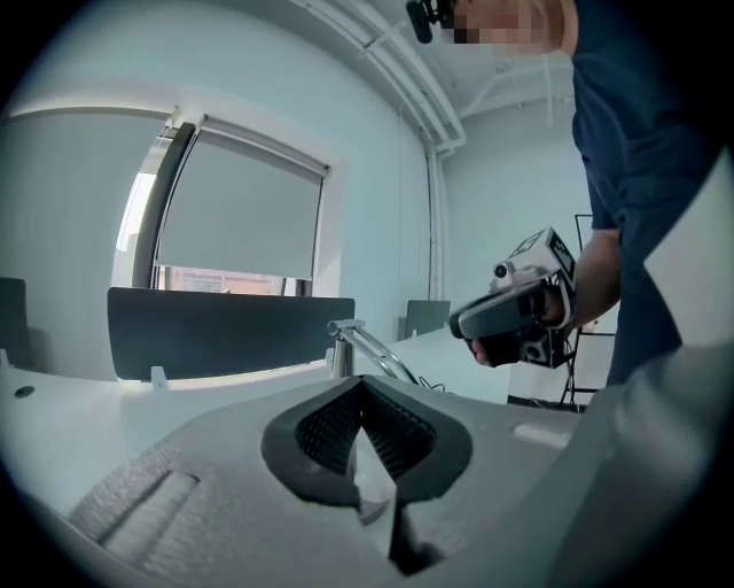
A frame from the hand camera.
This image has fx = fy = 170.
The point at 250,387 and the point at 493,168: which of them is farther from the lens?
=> The point at 493,168
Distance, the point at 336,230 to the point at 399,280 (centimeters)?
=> Approximately 56.3 cm
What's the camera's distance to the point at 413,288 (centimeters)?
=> Approximately 133.4 cm
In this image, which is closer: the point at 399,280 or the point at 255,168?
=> The point at 255,168
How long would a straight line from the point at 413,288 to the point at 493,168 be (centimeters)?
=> Approximately 168.6 cm
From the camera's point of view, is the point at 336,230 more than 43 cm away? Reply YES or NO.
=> YES
